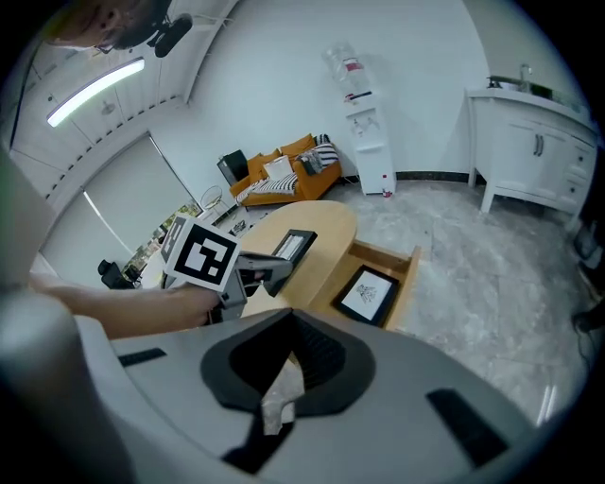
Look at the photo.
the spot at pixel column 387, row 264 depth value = 14.0 inches
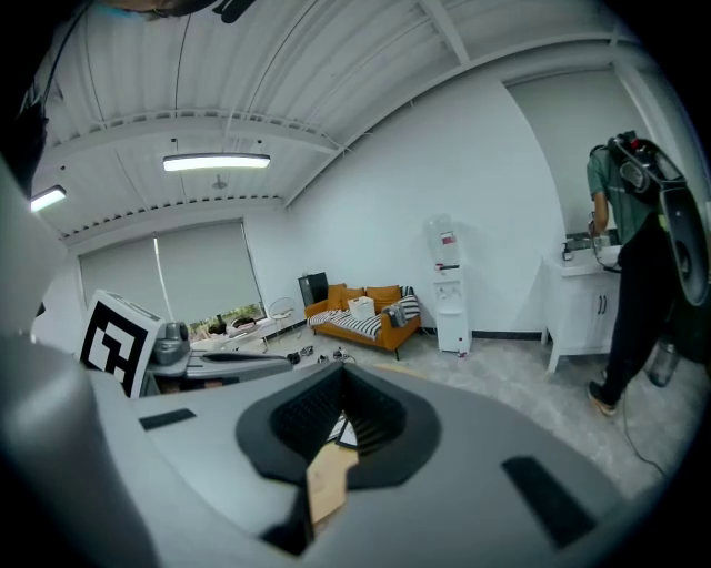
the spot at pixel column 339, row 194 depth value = 92.4 inches
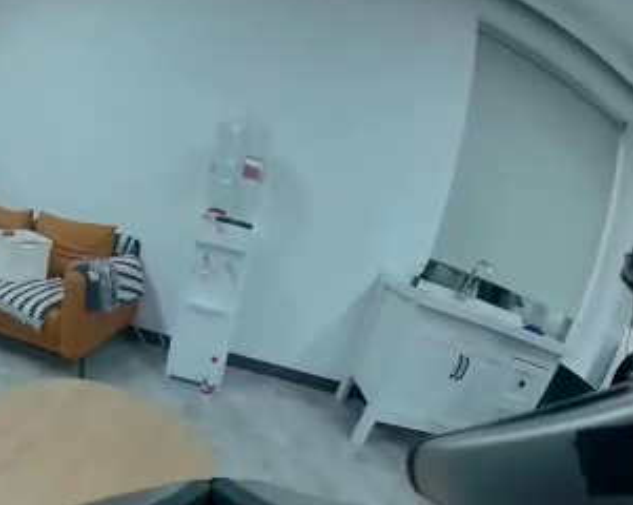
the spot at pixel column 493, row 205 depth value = 78.8 inches
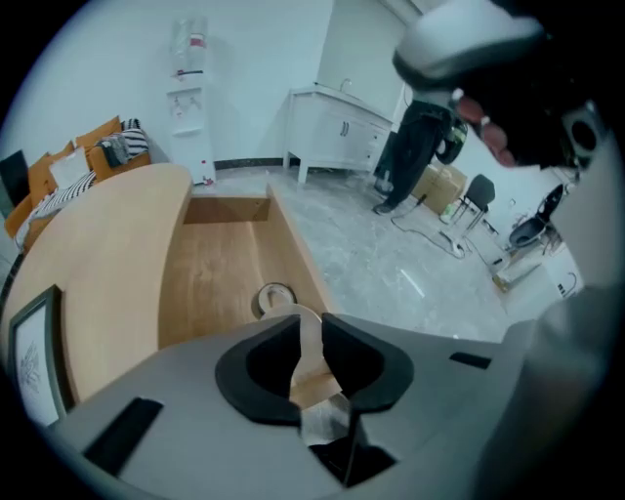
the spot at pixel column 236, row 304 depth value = 7.8 inches
